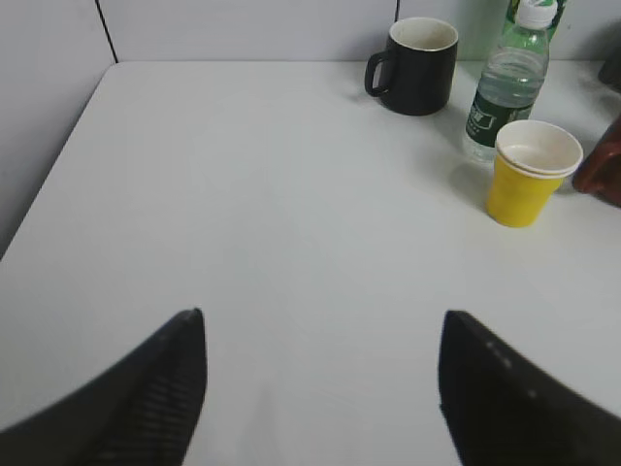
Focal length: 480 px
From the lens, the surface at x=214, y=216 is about 0.471 meters away.
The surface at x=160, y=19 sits 0.635 meters from the camera.
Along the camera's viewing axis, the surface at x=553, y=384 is 0.081 meters out.
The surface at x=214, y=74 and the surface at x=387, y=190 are 0.313 meters apart.
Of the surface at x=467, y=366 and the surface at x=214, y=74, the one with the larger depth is the surface at x=214, y=74.
